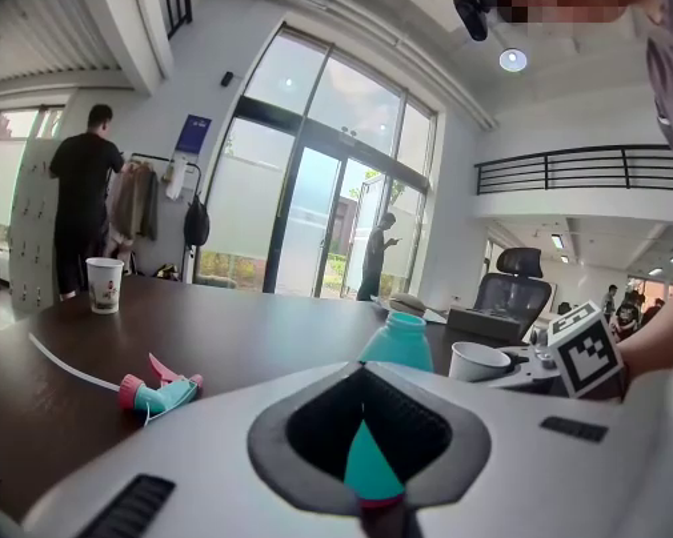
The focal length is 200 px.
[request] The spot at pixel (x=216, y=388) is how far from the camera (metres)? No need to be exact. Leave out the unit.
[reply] 0.20
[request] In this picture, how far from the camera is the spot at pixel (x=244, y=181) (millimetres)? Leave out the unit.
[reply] 2307
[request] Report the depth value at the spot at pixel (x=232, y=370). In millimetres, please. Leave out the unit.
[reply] 237
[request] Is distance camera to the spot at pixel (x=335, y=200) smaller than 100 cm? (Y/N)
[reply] N.
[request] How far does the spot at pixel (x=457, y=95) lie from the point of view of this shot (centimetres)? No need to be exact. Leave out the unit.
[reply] 263
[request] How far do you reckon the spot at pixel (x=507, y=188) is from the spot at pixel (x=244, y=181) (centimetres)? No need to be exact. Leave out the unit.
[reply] 447
